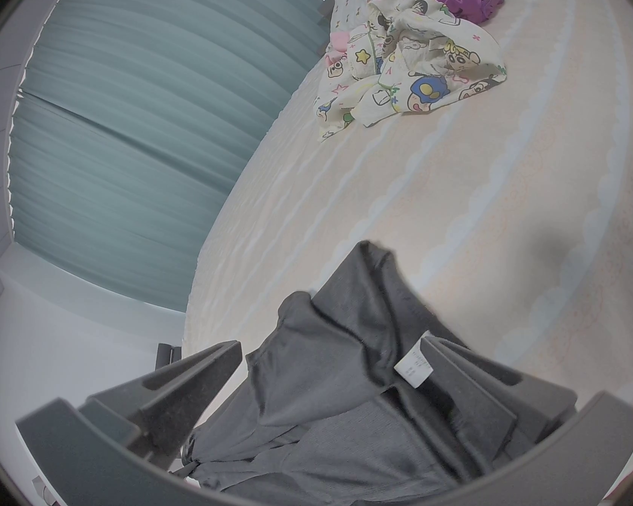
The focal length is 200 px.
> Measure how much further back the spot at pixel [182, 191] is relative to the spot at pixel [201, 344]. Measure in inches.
32.1 in
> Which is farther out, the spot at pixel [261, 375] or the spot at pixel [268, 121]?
the spot at pixel [268, 121]
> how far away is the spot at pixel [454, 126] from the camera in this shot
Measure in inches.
5.4 in
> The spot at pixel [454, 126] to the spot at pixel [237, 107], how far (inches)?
58.4 in
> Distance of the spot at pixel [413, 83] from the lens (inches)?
5.7 in
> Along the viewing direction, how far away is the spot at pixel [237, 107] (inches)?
43.6 in
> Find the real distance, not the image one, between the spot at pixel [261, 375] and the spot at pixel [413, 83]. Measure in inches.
14.8 in
